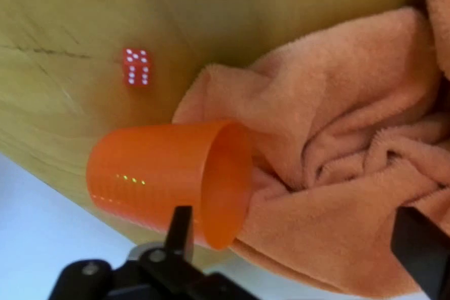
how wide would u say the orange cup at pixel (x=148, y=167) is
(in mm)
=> about 62 millimetres
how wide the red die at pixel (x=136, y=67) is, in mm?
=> about 15 millimetres
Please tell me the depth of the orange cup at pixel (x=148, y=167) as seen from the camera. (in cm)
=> about 19.8 centimetres
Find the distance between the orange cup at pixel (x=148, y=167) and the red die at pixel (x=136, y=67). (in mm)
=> about 54 millimetres
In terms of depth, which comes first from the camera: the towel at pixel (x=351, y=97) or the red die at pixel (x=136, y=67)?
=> the red die
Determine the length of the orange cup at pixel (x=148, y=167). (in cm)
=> about 10.3 centimetres
